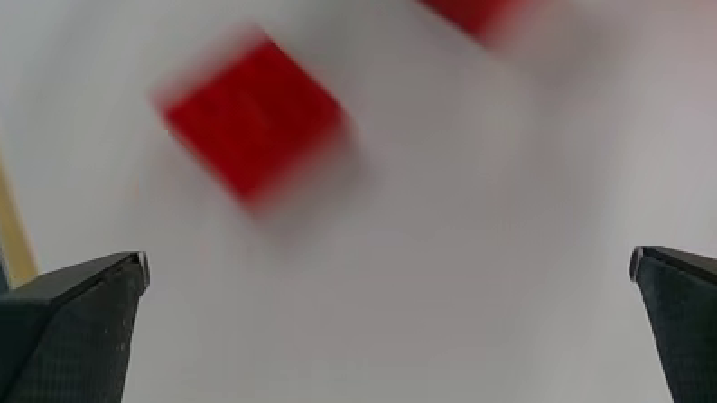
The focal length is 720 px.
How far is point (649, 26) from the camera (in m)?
0.19
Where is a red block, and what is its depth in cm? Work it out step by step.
Pixel: (259, 116)
Opposite edges: (201, 158), (302, 71)
Size in the image = √((302 − 201)² + (158 − 71)²) = 133 px
Actual size ≈ 3.0 cm
Distance = focal length × actual size ÷ size in the image = 720 × 3.0 ÷ 133 = 16.2 cm
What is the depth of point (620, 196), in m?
0.17
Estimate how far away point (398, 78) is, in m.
0.18
